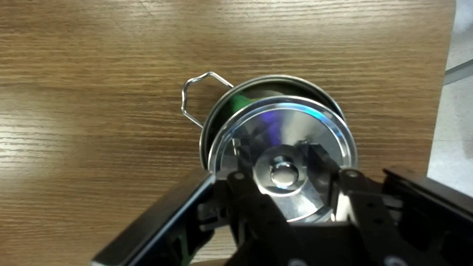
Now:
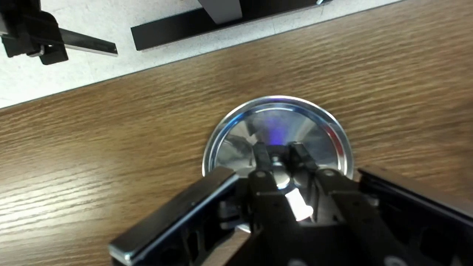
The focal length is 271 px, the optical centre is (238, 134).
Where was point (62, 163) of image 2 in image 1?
out of view
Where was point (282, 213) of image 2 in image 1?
on the gripper
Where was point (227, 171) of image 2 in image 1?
on the gripper
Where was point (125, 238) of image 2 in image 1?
on the gripper
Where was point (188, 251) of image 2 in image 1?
on the gripper
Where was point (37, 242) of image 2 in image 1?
out of view
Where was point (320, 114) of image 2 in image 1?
moved
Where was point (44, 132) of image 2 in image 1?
out of view
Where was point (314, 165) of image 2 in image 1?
on the gripper
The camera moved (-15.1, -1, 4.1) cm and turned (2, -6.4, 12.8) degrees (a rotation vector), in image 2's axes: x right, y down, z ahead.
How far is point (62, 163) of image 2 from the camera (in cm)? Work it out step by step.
In image 1: out of view, so can't triangulate
Depth ≈ 19.9 cm
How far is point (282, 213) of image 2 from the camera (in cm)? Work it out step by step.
In image 1: it moves with the camera, so can't triangulate
Depth ≈ 9.2 cm
